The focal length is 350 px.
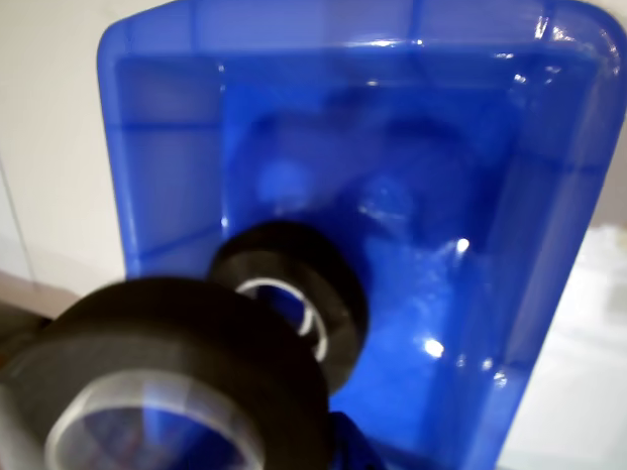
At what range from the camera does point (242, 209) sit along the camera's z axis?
18.4cm

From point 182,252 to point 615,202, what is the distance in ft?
0.56

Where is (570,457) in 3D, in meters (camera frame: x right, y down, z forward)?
(0.126, 0.109, 0.167)

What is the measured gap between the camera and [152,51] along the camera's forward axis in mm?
112

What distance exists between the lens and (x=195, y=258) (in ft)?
0.55

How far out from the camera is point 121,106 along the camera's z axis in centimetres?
12.1

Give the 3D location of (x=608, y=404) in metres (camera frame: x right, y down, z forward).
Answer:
(0.131, 0.076, 0.152)

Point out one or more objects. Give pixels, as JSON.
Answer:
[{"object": "held tape roll", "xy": [195, 326]}]

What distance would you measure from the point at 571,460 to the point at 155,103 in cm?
24.7

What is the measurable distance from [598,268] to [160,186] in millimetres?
174

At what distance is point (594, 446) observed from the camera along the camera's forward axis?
0.16 m

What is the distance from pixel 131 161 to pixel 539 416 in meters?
0.21

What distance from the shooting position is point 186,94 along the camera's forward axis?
0.470ft

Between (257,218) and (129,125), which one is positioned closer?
(129,125)

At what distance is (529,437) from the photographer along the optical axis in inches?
6.71

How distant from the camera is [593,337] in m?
0.14
